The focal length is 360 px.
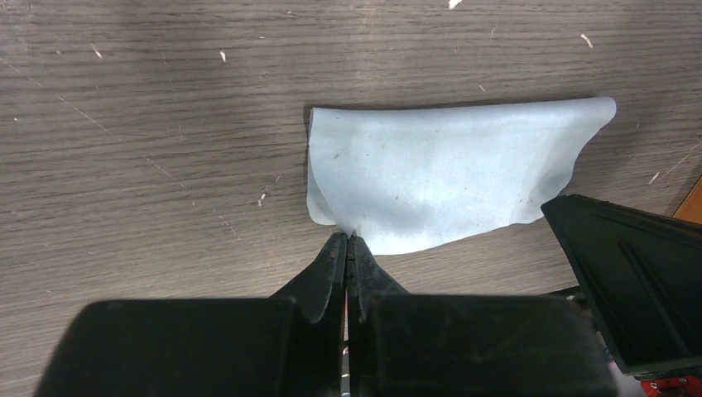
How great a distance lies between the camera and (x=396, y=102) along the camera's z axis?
139 mm

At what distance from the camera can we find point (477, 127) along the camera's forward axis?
5.98 inches

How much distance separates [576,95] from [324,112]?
0.118 metres

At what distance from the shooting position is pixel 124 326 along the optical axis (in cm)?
3.3

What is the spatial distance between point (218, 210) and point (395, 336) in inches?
4.98

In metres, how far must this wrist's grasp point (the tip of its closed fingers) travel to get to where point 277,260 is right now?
0.040

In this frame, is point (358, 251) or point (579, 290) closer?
point (358, 251)

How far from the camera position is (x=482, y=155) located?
16.4cm

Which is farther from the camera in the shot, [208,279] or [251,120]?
[208,279]

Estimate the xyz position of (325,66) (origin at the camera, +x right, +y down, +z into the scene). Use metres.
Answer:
(-0.009, -0.047, 0.124)

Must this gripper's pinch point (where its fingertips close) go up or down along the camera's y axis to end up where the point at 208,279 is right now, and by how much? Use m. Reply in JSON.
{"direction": "down", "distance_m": 0.018}

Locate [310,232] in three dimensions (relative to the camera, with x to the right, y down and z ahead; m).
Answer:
(-0.018, 0.015, 0.165)

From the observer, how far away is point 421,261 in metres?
0.201

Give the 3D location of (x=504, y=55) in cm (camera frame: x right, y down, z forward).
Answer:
(6.1, -5.7, 14.1)

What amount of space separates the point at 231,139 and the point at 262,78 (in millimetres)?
25

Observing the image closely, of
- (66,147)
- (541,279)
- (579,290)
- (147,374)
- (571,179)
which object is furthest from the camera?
(579,290)

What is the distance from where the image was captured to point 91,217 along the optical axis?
13.1cm

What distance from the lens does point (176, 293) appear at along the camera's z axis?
0.164 m

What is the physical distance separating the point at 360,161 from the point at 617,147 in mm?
148

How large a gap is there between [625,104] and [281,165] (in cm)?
17.0

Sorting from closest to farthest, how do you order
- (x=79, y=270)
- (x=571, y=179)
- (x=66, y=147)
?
(x=66, y=147)
(x=79, y=270)
(x=571, y=179)

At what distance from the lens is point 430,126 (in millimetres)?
145

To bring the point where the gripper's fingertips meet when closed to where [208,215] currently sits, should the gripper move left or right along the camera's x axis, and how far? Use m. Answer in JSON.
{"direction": "left", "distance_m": 0.055}

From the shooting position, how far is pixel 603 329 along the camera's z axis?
6.18 inches

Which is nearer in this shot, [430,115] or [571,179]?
[430,115]

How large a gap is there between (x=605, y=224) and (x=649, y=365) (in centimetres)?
5.9

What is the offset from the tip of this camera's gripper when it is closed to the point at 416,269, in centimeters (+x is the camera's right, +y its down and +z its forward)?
(4.0, 2.1, 5.4)
